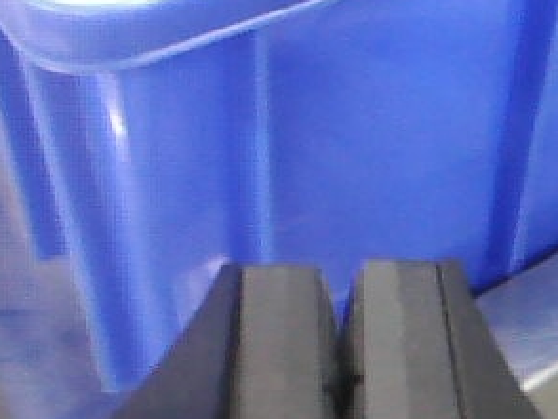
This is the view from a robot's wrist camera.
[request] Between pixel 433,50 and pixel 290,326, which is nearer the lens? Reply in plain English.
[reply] Out of pixel 290,326 and pixel 433,50, closest to the camera is pixel 290,326.
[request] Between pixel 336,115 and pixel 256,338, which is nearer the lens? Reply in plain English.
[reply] Out of pixel 256,338 and pixel 336,115, closest to the camera is pixel 256,338.
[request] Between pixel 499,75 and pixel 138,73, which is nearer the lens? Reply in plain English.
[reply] Out of pixel 138,73 and pixel 499,75, closest to the camera is pixel 138,73.
